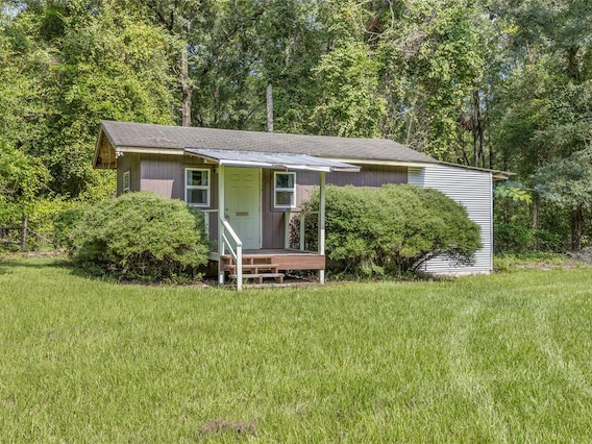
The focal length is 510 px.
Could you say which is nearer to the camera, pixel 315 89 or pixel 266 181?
pixel 266 181

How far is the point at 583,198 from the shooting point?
54.5ft

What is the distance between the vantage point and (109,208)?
10089mm

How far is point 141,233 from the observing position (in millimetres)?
9493

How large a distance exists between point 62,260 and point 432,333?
486 inches

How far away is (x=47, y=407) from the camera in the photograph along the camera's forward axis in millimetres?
3403

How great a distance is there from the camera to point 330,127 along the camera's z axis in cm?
2239

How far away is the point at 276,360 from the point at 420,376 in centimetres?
125

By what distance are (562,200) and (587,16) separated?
5935 mm

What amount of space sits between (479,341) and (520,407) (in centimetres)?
181

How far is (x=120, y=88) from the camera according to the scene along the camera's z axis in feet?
63.5

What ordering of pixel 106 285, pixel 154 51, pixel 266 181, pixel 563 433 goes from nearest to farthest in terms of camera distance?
1. pixel 563 433
2. pixel 106 285
3. pixel 266 181
4. pixel 154 51

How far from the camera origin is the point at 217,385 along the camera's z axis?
3.86 meters

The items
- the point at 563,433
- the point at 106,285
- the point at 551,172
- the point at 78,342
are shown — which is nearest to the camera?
the point at 563,433

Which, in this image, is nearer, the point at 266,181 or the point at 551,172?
the point at 266,181

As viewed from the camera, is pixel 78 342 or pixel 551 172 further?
pixel 551 172

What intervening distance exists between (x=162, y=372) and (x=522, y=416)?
2.69 metres

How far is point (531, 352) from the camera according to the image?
15.9 ft

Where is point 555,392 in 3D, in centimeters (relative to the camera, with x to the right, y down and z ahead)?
(191, 125, 379)

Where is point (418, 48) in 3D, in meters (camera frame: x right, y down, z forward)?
(5.13, -7.27, 21.51)

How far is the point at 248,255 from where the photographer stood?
10.1 m

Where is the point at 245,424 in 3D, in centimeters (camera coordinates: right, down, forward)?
(-31, 126, 316)

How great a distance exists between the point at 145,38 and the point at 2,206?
481 inches
